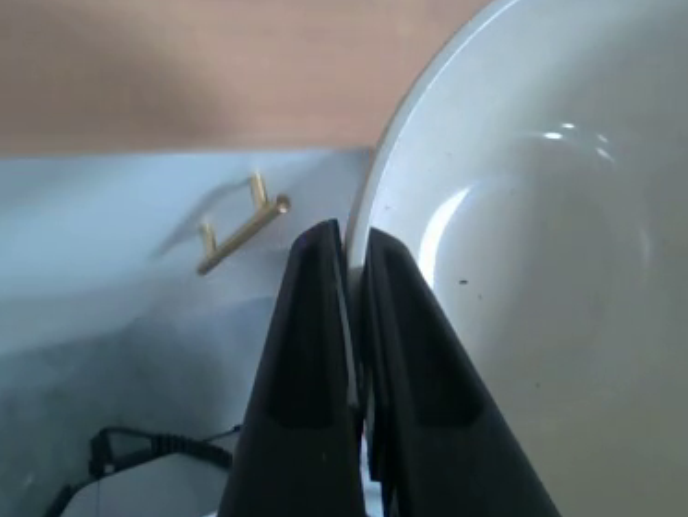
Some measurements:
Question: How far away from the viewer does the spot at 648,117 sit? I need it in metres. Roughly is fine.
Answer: The camera is separated from the spot at 648,117 by 0.16m.

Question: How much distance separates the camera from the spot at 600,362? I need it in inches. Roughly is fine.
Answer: The z-distance from the camera to the spot at 600,362 is 7in.

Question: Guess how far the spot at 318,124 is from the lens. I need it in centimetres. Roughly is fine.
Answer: From where the picture was taken, the spot at 318,124 is about 28cm away.

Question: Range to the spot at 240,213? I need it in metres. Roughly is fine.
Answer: From where the picture was taken, the spot at 240,213 is about 0.41m away.

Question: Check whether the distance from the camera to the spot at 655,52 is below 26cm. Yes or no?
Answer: yes

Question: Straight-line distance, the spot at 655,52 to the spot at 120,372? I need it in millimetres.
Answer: A straight line from the spot at 655,52 to the spot at 120,372 would be 922mm long.

